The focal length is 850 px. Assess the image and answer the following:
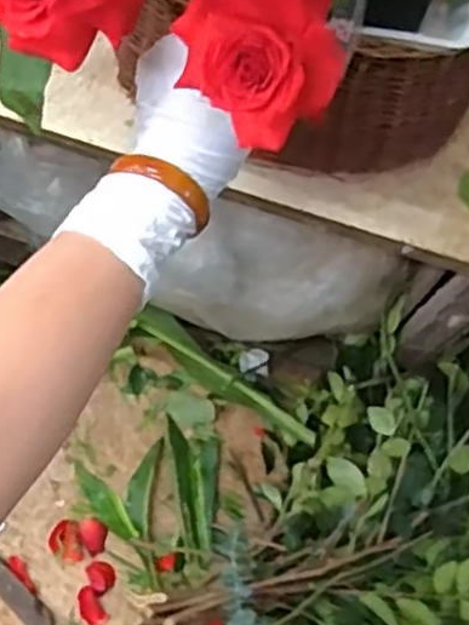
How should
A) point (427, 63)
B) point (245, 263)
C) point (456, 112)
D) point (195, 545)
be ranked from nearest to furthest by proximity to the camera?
point (427, 63)
point (456, 112)
point (245, 263)
point (195, 545)

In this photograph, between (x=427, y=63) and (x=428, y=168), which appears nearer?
(x=427, y=63)

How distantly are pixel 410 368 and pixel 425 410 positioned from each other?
4.6 cm

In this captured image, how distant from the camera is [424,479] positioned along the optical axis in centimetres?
90.7

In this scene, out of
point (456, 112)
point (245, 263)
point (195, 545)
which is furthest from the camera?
point (195, 545)

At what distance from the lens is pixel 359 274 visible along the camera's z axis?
0.854 metres

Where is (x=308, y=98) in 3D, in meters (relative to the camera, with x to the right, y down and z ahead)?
(0.033, -0.097, 0.391)

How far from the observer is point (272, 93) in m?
0.379

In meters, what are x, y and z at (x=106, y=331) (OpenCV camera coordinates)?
(-0.063, 0.009, 0.412)

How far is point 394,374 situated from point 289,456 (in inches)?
6.35

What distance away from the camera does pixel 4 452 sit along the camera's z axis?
1.143 feet

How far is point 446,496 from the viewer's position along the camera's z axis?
0.914 metres

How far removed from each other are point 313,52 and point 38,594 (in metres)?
0.739

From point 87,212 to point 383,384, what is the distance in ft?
1.838

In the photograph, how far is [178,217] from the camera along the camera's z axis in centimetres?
45.2

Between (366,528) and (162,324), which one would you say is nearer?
(366,528)

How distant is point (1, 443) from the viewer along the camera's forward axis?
0.348 metres

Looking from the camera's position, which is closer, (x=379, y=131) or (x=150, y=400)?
(x=379, y=131)

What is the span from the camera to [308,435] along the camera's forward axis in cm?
99.6

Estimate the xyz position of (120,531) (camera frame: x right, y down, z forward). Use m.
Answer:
(-0.130, 0.249, 0.946)

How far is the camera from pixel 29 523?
0.942 metres

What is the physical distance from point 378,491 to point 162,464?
0.248 m

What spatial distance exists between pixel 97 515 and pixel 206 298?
291 mm
